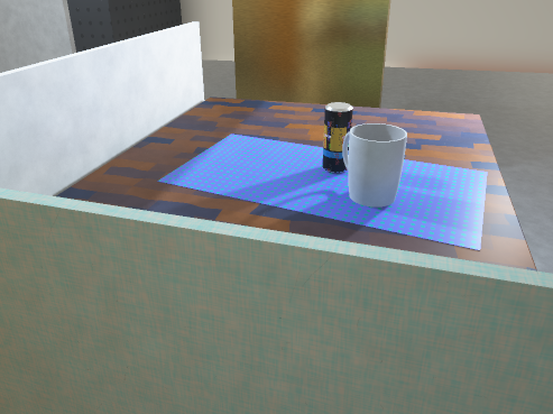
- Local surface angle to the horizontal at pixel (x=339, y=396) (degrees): 90 degrees
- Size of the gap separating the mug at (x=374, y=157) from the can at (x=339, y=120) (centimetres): 2.1 cm
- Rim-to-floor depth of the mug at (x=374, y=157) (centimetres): 11.9 cm
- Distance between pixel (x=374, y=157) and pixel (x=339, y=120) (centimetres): 14.7 cm
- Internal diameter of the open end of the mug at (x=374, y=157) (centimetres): 8.9 cm
